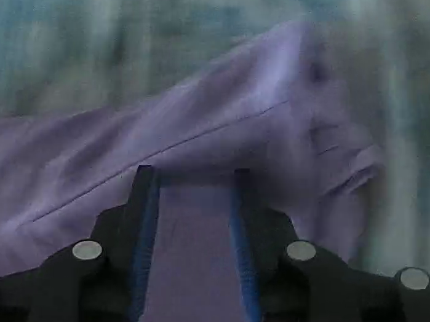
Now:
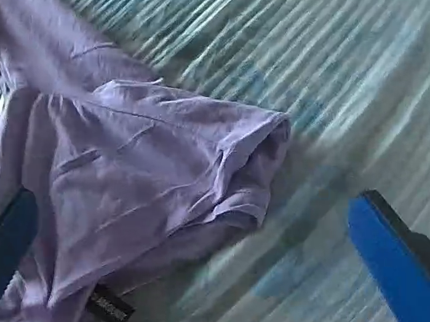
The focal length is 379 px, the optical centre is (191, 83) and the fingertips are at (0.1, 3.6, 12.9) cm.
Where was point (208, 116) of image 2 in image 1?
[219, 91]
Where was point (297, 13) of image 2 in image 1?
out of view
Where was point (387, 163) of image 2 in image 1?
out of view
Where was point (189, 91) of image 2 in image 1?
[162, 90]
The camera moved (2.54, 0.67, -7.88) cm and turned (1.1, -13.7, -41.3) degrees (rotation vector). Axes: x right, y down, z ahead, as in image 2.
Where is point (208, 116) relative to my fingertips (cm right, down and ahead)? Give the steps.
Match in image 1: (219, 91)
Lens distortion: small
Corrected for the turn = (219, 91) rotated by (-1.1, 13.7, 41.3) degrees = (290, 148)
Shift in x = 290 - 208 = 82 px
Pixels from centre = 290 - 191 = 99 px
Depth = (focal length × move right - pixels from centre × move ahead) / shift = (379 × 2.54 - 99 × (-7.88)) / 82 = (962.66 - (-780.12)) / 82 = 1742.78 / 82 = 21.3 cm
Right of the camera = (x - centre x) × depth / focal length = (208 - 191) × 21.3 / 379 = 1.0 cm
Down from the camera = (y - centre y) × depth / focal length = (116 - 83) × 21.3 / 379 = 1.9 cm
From the fingertips = (right, down, depth) - fingertips = (1.0, 1.9, 21.3) - (0.1, 3.6, 12.9) = (0.9, -1.7, 8.4) cm
Between the fingers? no
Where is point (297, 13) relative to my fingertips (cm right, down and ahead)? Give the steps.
Match in image 1: out of view, so can't triangulate
Estimated depth ≈ 24.5 cm
Right of the camera ≈ 7.1 cm
Down from the camera ≈ -4.7 cm
From the fingertips = (right, down, depth) - fingertips = (7.1, -4.7, 24.5) - (0.1, 3.6, 12.9) = (7.0, -8.3, 11.6) cm
Between the fingers? no
